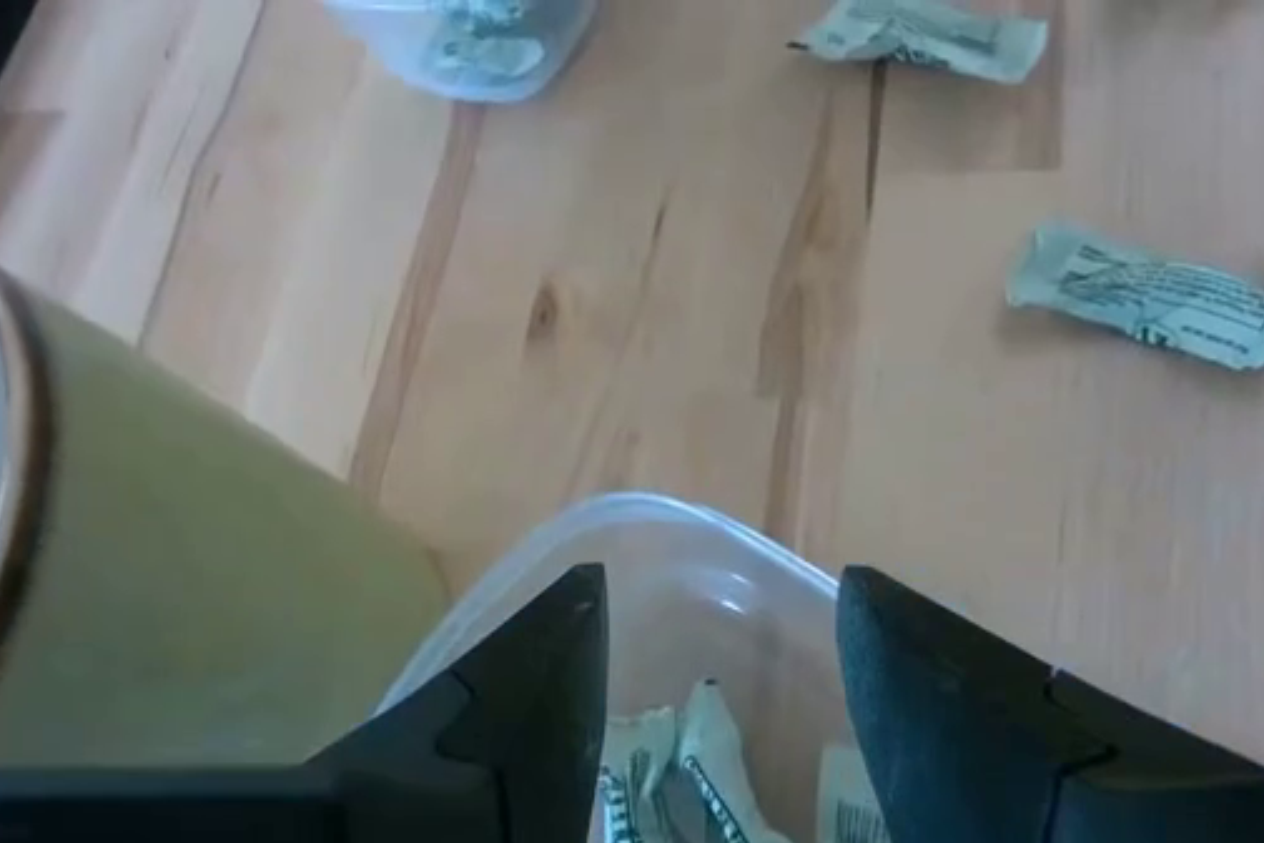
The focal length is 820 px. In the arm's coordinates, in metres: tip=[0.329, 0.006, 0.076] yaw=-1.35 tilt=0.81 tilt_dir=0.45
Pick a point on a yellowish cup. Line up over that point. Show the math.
Yellowish cup: at (68, 528)
Spot straight below the gripper: (779, 687)
Error right in the picture: about -0.072 m
Error up in the picture: about 0.004 m
Picture right, in the arm's axes = (cos(yaw), sin(yaw)) = (cos(-1.35), sin(-1.35)) = (0.219, -0.976)
Picture up, in the arm's axes = (-sin(yaw), cos(yaw)) = (0.976, 0.219)
Move = error right * picture right + error up * picture up = -0.072 * (0.219, -0.976) + 0.004 * (0.976, 0.219) = (-0.012, 0.071) m
New position = tip + move = (0.329, 0.006) + (-0.012, 0.071) = (0.317, 0.077) m
Distance to move = sqrt((-0.012)^2 + 0.071^2) = 0.072 m
Lined up to begin with (within 0.02 m)? 0.072 >= 0.02, so no
